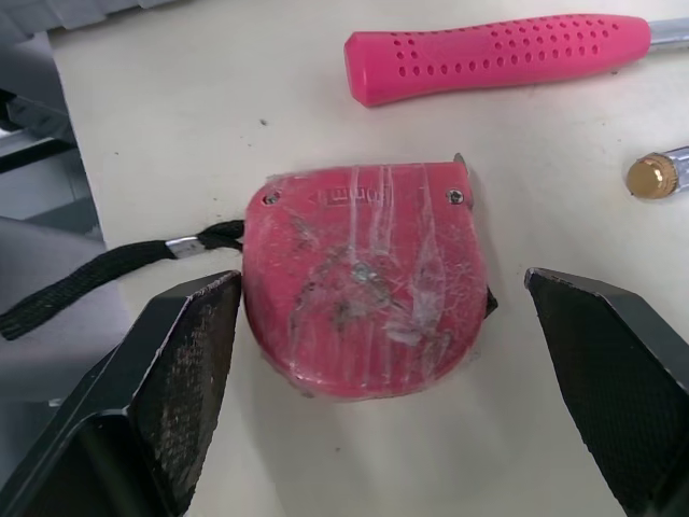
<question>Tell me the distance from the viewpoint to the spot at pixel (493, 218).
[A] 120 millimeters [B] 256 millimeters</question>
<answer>[A]</answer>
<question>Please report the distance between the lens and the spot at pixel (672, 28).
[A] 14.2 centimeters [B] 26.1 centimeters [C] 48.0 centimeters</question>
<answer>[A]</answer>
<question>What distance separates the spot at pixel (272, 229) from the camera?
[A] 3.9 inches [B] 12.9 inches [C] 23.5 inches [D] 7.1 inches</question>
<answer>[A]</answer>
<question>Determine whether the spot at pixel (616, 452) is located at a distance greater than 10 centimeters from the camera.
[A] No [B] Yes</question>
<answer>[A]</answer>
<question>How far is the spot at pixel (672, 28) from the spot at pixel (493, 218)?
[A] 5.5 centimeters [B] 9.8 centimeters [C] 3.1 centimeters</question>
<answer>[B]</answer>
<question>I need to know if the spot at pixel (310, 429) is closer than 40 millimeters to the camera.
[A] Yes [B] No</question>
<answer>[B]</answer>
